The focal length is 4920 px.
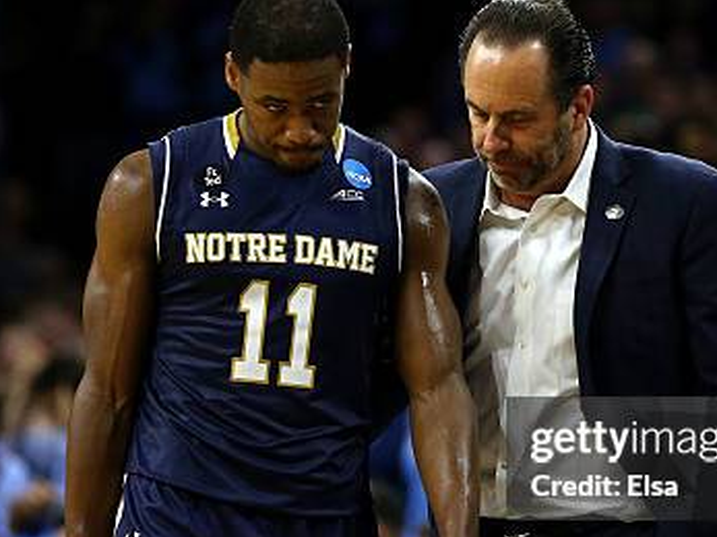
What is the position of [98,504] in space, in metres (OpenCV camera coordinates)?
(-0.50, 0.46, 9.47)

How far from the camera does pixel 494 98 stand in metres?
9.55

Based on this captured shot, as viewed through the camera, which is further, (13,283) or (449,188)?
(13,283)

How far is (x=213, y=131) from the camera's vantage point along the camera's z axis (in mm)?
9591

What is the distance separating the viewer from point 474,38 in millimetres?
9746

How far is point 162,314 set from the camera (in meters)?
9.49

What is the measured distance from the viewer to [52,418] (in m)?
20.4

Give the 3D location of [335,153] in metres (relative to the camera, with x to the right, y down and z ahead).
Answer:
(-0.04, -0.22, 9.63)

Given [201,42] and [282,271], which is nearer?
[282,271]

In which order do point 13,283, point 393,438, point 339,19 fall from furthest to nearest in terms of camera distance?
1. point 13,283
2. point 393,438
3. point 339,19

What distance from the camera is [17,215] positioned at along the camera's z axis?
1147 inches

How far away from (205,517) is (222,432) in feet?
0.55

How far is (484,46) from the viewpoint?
964 centimetres

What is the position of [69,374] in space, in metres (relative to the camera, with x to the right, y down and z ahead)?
(-1.22, 0.45, 20.71)

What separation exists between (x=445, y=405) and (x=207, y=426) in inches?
21.0

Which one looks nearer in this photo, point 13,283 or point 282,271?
point 282,271

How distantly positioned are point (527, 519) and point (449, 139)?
17829mm

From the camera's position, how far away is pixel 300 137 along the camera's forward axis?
9.31m

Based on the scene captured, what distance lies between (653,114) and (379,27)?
6.18m

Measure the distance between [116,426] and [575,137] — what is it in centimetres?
119

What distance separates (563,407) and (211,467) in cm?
93

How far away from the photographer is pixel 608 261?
980cm

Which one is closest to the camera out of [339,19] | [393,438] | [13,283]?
[339,19]
